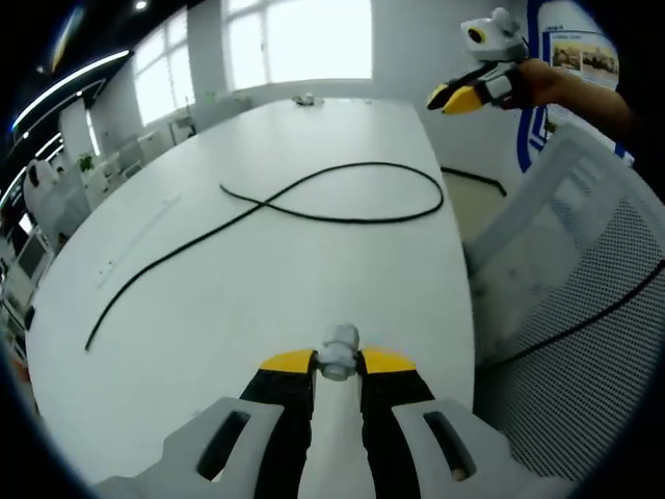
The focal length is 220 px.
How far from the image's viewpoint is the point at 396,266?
25.1cm

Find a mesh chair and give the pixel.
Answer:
[582,261]

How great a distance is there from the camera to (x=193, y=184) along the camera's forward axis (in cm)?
43.5

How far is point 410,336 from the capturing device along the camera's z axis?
0.189 m

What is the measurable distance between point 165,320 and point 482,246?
416 mm

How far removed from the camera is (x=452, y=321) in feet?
0.641

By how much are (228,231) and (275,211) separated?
0.081m

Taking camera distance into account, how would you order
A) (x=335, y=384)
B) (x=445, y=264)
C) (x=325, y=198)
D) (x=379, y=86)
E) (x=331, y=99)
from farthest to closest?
(x=379, y=86)
(x=331, y=99)
(x=325, y=198)
(x=445, y=264)
(x=335, y=384)

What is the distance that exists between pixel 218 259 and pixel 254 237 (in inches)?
2.31

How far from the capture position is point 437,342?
7.15 inches

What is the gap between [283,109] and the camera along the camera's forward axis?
3.576 ft

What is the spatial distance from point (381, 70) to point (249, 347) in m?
2.272

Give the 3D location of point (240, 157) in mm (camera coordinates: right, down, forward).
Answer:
(-259, -257, 525)

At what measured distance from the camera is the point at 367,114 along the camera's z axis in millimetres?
881

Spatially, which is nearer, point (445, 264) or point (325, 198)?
point (445, 264)

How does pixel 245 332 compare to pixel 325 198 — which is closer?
pixel 245 332

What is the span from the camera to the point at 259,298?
0.223 m

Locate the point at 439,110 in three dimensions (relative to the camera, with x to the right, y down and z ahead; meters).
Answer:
(0.991, -1.339, 1.613)
